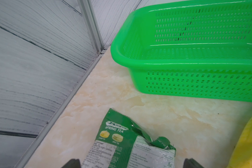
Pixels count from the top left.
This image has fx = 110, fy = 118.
So if I just push forward from here, do I pass within 2 cm of the green tea packet at (120, 148)? Answer yes or no. Answer: no
Is the green tea packet at (120, 148) beyond where the jaws end up after a 10 cm advance along their pointing direction? Answer yes or no. Answer: no
